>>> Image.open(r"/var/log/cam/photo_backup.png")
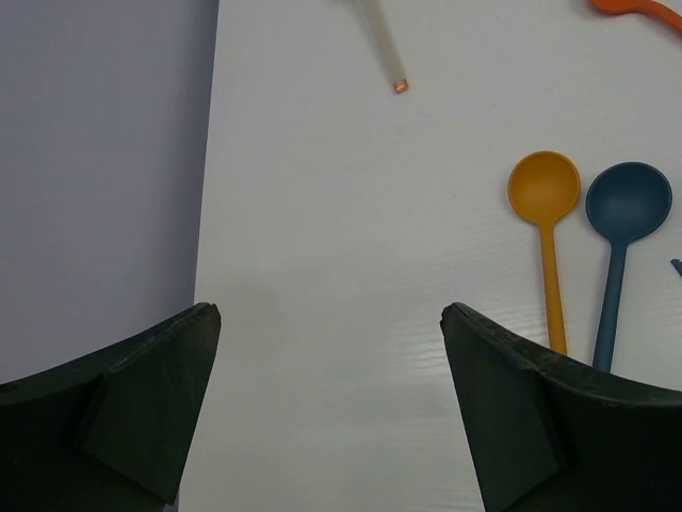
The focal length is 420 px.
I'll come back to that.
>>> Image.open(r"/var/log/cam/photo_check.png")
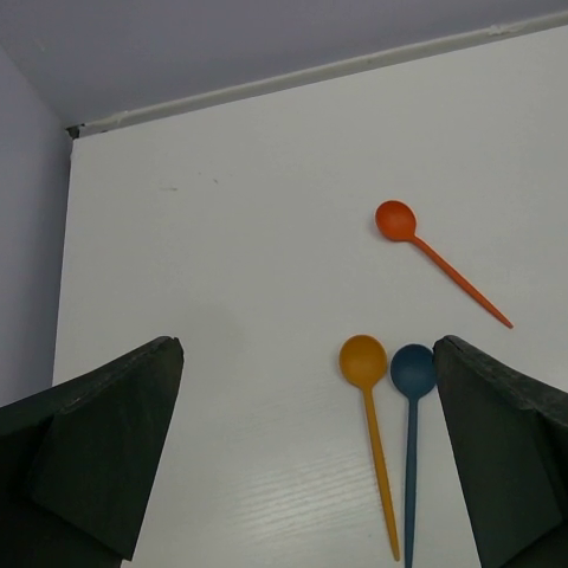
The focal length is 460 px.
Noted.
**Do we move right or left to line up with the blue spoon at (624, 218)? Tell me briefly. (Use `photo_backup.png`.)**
It's right for the blue spoon at (624, 218).

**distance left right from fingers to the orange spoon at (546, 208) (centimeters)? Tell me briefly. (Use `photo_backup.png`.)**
Looks like 13.2 cm to the right.

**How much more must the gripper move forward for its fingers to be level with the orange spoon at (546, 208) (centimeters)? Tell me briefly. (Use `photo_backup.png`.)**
Estimated 10.6 cm.

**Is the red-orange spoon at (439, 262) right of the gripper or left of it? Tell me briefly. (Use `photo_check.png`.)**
It's right for the red-orange spoon at (439, 262).

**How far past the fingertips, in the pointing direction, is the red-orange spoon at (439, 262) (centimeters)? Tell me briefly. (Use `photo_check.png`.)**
Close to 22.5 cm.

